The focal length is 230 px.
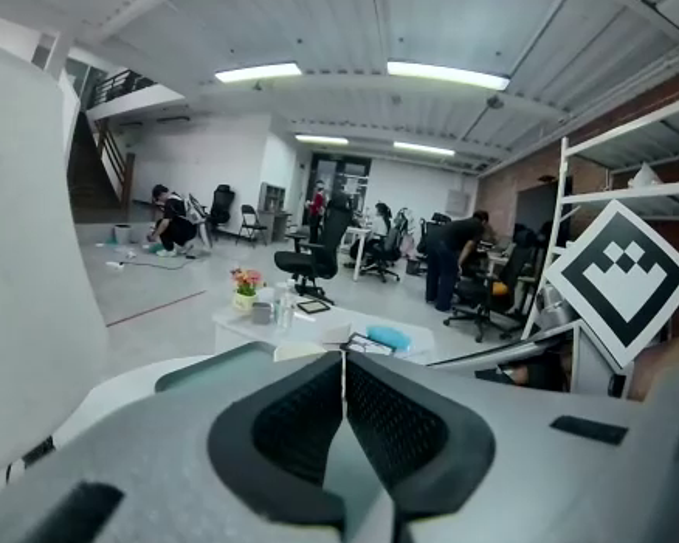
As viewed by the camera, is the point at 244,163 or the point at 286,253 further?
the point at 244,163

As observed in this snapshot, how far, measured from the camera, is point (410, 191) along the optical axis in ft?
14.90

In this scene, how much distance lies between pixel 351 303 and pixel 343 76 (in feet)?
9.96

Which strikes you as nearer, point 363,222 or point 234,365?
point 234,365

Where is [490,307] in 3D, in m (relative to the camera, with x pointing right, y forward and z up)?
(1.499, 2.113, -0.398)

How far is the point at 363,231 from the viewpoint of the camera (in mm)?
3301

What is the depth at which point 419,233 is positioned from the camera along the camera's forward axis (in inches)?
185.01

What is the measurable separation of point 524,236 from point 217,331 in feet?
8.83

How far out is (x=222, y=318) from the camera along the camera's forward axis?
0.97 metres

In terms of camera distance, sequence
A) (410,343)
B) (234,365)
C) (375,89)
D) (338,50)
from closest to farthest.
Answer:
(234,365), (410,343), (338,50), (375,89)

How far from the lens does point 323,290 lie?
8.584 feet

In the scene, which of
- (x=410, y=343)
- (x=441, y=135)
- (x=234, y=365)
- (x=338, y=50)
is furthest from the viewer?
(x=441, y=135)

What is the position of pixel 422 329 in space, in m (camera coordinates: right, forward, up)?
(0.443, 1.223, -0.320)

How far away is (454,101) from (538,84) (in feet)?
4.07

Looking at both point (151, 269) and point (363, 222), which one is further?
point (363, 222)

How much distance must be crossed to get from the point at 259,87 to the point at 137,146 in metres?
4.52

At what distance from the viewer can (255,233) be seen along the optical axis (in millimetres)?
4688

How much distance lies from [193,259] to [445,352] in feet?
10.52

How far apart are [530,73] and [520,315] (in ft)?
9.45

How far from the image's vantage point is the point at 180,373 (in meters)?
0.34

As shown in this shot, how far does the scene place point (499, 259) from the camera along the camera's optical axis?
2729 millimetres

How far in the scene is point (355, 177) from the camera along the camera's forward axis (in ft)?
15.35

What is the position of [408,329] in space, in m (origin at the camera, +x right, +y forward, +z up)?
(0.360, 1.205, -0.311)
